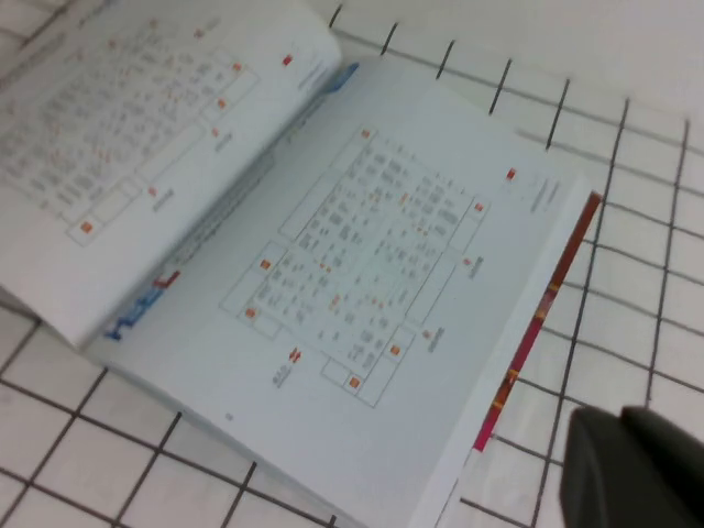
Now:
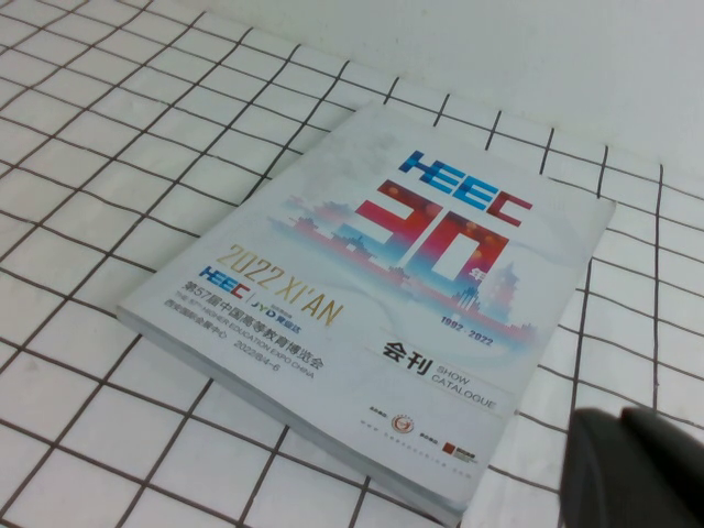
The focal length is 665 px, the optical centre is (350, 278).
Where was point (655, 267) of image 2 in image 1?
[666, 254]
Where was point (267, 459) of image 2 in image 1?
[236, 495]
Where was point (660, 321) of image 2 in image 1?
[662, 322]
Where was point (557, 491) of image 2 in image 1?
[526, 525]
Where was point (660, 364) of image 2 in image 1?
[656, 374]
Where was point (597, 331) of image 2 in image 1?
[592, 337]
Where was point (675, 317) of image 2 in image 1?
[679, 315]
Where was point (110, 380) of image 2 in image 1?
[83, 412]
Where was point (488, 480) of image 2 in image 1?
[457, 512]
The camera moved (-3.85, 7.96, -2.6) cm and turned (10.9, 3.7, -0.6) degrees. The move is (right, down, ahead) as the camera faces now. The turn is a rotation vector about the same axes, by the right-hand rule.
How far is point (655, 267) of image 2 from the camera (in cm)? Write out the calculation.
In image 1: (666, 254)
Lens distortion: small
Without the rotation = (666, 254) rotated by (-10.9, -3.7, 0.6) degrees = (618, 383)
Parallax in y = 383 - 267 = 116 px
Pixels from centre = 383 - 278 = 105 px
Depth = (focal length * move down - pixels from centre * move ahead) / parallax = (665 * 7.96 - 105 * (-2.6)) / 116 = (5293.4 - (-273)) / 116 = 5566.4 / 116 = 48.0 cm
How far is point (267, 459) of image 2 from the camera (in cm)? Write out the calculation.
In image 1: (236, 495)
Lens distortion: small
Without the rotation = (236, 495) rotated by (-10.9, -3.7, 0.6) degrees = (176, 649)
Parallax in y = 649 - 459 = 190 px
Pixels from centre = 649 - 278 = 371 px
Depth = (focal length * move down - pixels from centre * move ahead) / parallax = (665 * 7.96 - 371 * (-2.6)) / 190 = (5293.4 - (-964.6)) / 190 = 6258 / 190 = 32.9 cm
